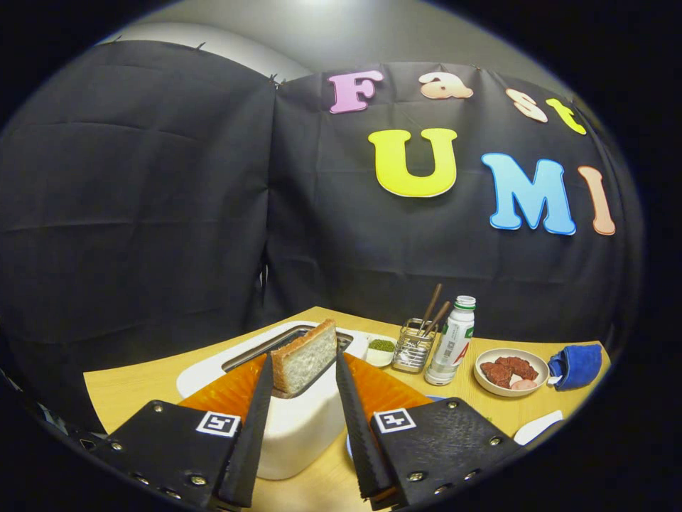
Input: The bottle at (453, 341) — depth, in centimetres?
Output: 36.3 centimetres
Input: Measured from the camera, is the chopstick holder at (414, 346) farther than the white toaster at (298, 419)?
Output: yes
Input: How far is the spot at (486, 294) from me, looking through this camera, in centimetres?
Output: 63.3 centimetres
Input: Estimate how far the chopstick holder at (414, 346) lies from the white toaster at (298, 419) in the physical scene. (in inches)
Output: 15.3 inches
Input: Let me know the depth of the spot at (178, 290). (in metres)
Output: 0.693 metres
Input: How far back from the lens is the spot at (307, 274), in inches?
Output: 36.7 inches
